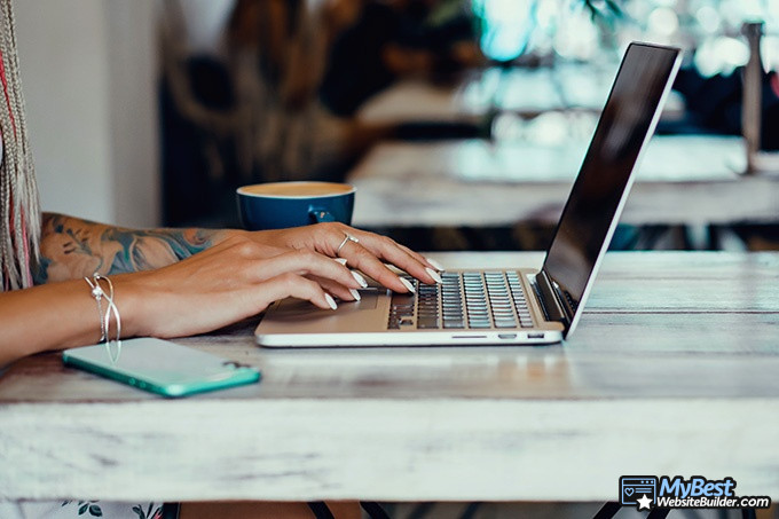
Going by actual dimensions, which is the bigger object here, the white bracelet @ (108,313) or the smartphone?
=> In real life, the smartphone.
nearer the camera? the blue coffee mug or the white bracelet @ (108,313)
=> I'd say the white bracelet.
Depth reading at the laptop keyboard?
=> That's 115 cm.
